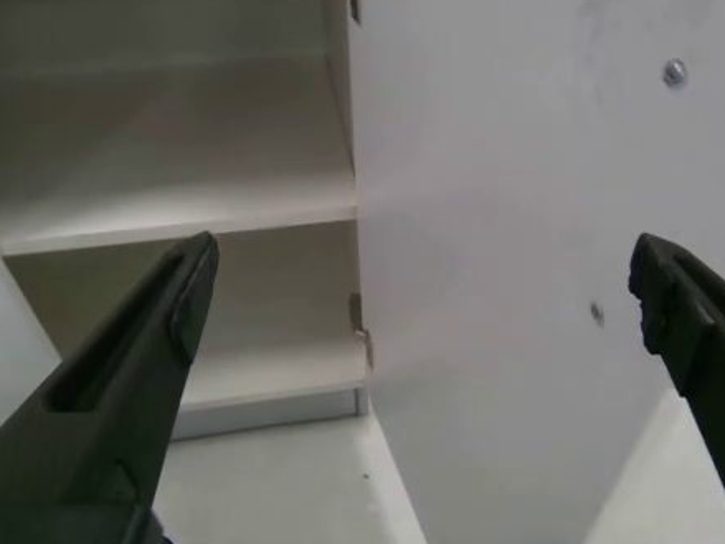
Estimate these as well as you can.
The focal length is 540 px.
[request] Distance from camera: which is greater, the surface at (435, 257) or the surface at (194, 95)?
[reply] The surface at (194, 95).
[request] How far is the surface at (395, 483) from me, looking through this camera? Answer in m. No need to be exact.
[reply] 0.74 m.
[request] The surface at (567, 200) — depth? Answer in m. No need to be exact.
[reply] 0.18 m.
